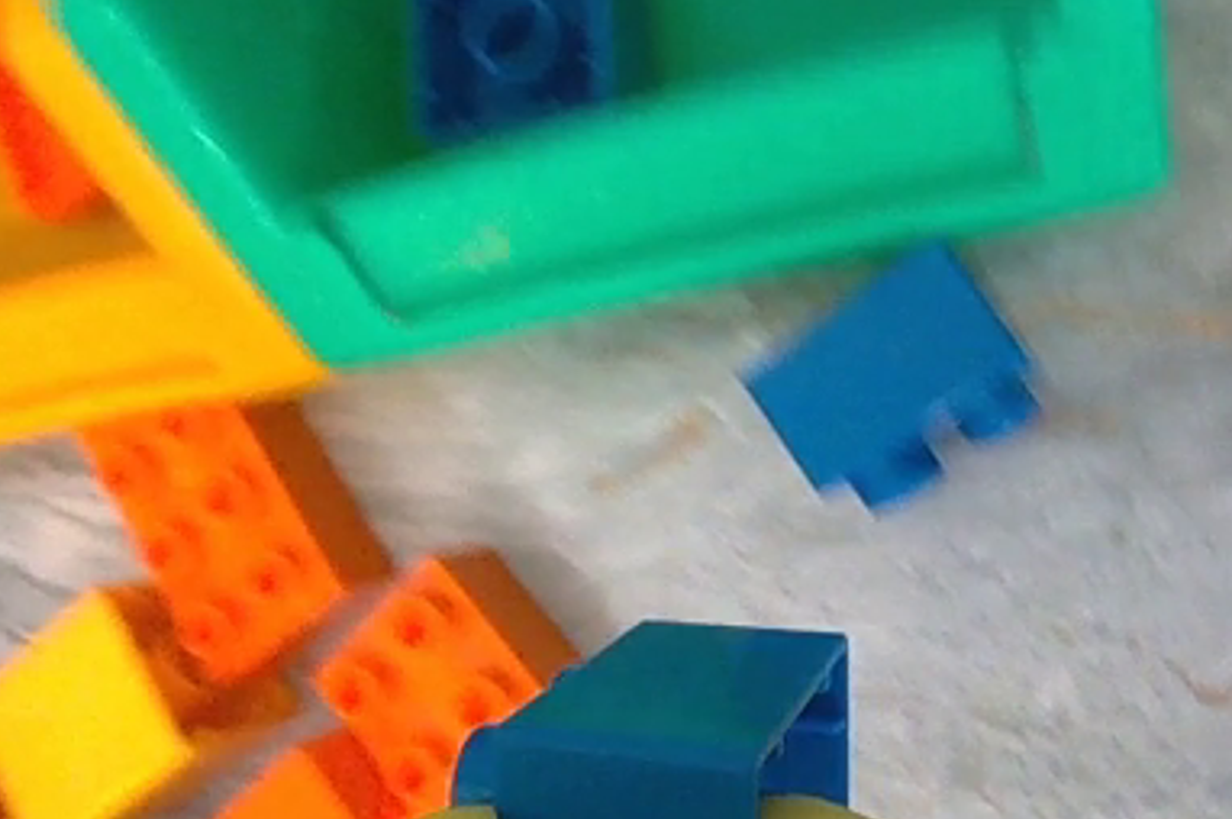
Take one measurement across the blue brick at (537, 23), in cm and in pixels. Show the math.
Physical size ≈ 3.5 cm
Edges: (418, 50), (641, 0)
Apparent size = √((641 - 418)² + (50 - 0)²) = 229 px
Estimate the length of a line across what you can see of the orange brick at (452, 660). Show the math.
Physical size ≈ 3.5 cm
Edges: (366, 747), (523, 590)
Apparent size = √((523 - 366)² + (747 - 590)²) = 222 px
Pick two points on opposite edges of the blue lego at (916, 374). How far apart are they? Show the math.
Physical size ≈ 3.1 cm
Edges: (796, 462), (998, 316)
Apparent size = √((998 - 796)² + (462 - 316)²) = 249 px
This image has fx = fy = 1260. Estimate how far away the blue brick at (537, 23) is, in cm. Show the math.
Depth = focal length × physical size / apparent size = 1260 × 3.5 / 229 = 19.3 cm
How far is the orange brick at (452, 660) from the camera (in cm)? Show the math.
Depth = focal length × physical size / apparent size = 1260 × 3.5 / 222 = 19.9 cm
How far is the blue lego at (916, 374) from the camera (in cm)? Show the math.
Depth = focal length × physical size / apparent size = 1260 × 3.1 / 249 = 15.7 cm
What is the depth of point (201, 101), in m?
0.157
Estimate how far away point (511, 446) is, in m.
0.214
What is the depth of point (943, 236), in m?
0.160
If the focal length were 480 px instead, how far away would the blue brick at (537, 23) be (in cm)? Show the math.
Depth = focal length × physical size / apparent size = 480 × 3.5 / 229 = 7.3 cm
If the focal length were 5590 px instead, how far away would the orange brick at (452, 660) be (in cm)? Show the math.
Depth = focal length × physical size / apparent size = 5590 × 3.5 / 222 = 88.1 cm
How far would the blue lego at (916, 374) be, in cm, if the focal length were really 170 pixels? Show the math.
Depth = focal length × physical size / apparent size = 170 × 3.1 / 249 = 2.1 cm
